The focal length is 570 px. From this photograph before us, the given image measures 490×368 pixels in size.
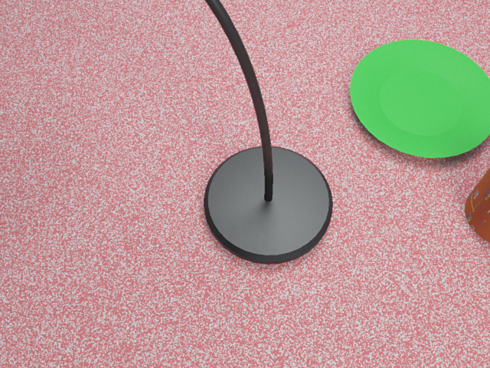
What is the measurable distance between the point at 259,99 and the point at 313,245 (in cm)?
18.8

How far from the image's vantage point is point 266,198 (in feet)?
1.958

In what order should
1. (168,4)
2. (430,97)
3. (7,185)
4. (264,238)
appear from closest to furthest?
1. (264,238)
2. (7,185)
3. (430,97)
4. (168,4)

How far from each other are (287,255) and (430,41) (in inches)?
13.46

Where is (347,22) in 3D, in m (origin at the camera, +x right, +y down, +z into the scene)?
(0.136, -0.212, 0.749)

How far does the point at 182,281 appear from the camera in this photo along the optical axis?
57.9 cm

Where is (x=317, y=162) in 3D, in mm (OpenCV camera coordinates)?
(82, -25, 647)

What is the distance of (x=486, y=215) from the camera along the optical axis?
570 mm

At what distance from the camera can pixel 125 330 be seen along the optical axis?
1.822 feet

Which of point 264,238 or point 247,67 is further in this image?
point 264,238

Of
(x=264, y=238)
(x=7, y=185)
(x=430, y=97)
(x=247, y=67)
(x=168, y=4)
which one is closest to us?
(x=247, y=67)

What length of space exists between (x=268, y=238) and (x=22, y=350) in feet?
0.859

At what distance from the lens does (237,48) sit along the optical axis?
0.424m

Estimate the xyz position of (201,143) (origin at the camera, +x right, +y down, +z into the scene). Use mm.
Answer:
(-50, -47, 659)

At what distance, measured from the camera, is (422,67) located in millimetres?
707

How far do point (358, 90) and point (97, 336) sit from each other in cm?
40.0

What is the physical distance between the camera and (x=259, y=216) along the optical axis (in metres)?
0.595

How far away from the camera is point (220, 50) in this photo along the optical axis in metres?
0.726

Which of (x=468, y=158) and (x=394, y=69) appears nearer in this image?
(x=468, y=158)

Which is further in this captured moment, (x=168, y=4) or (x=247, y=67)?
(x=168, y=4)

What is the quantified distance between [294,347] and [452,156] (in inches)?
10.85

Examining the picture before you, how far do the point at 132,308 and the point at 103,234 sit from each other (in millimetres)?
89

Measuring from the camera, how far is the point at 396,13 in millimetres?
758
